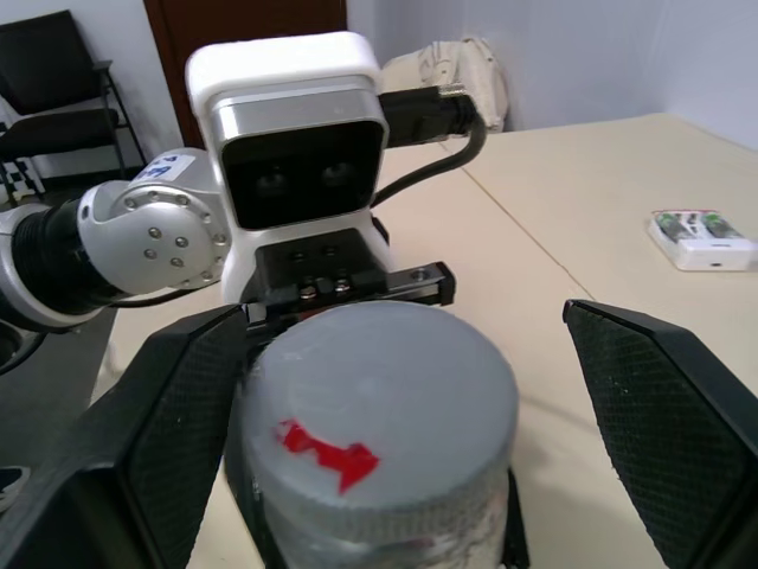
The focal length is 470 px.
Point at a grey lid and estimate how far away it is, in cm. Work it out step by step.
Position in the image: (398, 378)
Opposite edges: (244, 419), (515, 419)
Span in the image = 515 - 244 = 271 px
Real span ≈ 4.5 cm
Distance from the camera = focal length × real span / span in the image = 470 × 4.5 / 271 = 7.8 cm
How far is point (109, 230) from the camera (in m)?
0.203
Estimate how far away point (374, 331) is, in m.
0.087
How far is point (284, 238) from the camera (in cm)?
14.6
